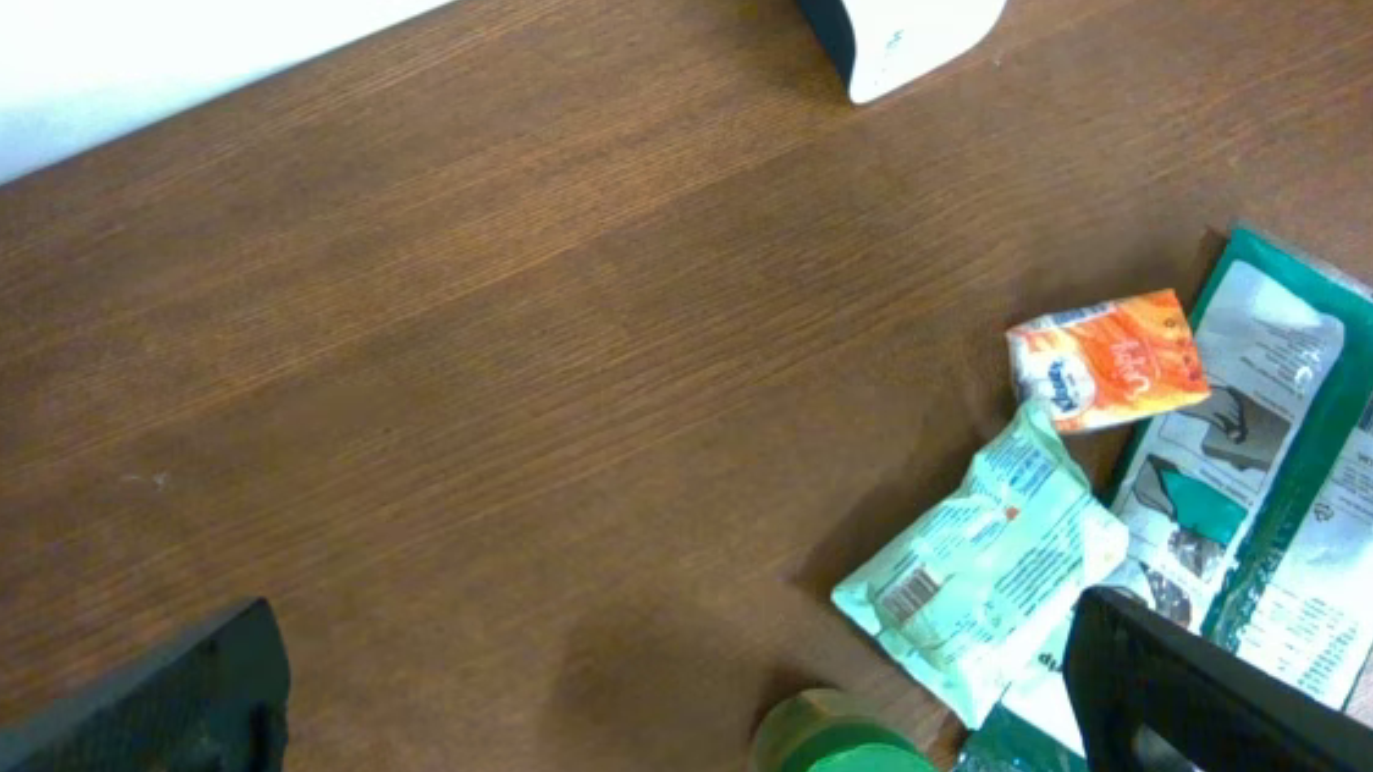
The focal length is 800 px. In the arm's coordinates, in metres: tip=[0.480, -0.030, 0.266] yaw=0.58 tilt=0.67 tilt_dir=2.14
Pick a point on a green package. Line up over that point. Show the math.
Green package: pixel (963, 592)
Spot straight below the gripper: (673, 560)
Gap right in the picture ≈ 0.125 m
Gap up in the picture ≈ -0.011 m
Picture right, in the arm's axes = (cos(yaw), sin(yaw)) = (cos(0.58), sin(0.58)) = (0.836, 0.548)
Picture up, in the arm's axes = (-sin(yaw), cos(yaw)) = (-0.548, 0.836)
Move = gap right × picture right + gap up × picture up = 0.125 × (0.836, 0.548) + (-0.011) × (-0.548, 0.836) = (0.111, 0.059) m
Target = tip + move = (0.480, -0.030) + (0.111, 0.059) = (0.591, 0.029) m
Length of the move = √(0.111² + 0.059²) = 0.126 m
Lined up to begin with (within 0.02 m)? 0.126 ≥ 0.02, so no
